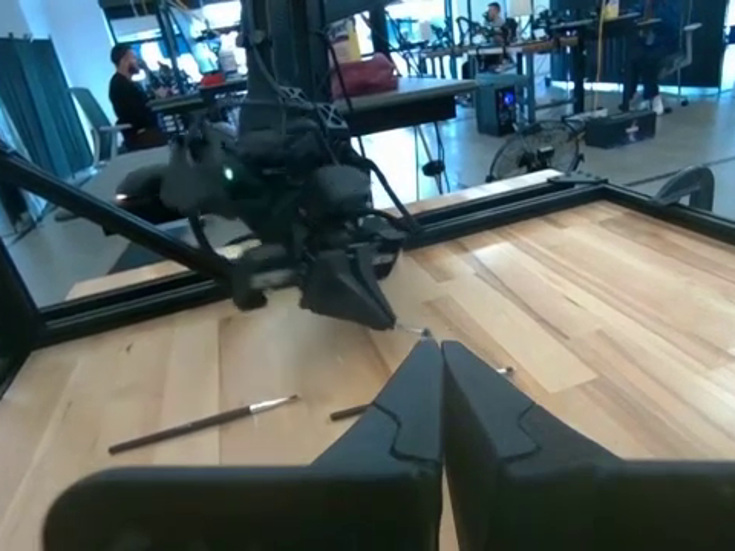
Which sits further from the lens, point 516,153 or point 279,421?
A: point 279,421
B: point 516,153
B
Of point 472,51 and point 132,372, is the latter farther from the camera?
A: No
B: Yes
A
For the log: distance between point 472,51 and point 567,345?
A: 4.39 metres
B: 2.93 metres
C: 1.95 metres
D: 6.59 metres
A
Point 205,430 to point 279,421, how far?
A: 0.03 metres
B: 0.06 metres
B
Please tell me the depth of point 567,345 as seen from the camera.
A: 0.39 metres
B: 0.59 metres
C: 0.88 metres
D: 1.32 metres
A
